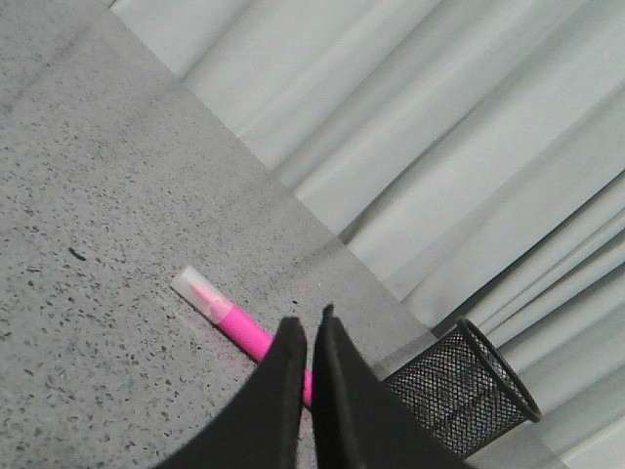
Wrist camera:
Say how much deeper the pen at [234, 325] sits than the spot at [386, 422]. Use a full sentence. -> In this image, the pen at [234, 325] is behind the spot at [386, 422] by roughly 20.6 centimeters.
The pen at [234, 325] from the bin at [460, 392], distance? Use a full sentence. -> The real-world distance between the pen at [234, 325] and the bin at [460, 392] is approximately 17.1 centimeters.
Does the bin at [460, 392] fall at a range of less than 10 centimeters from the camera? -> No.
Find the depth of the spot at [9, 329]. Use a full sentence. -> The range from the camera to the spot at [9, 329] is 17.5 centimeters.
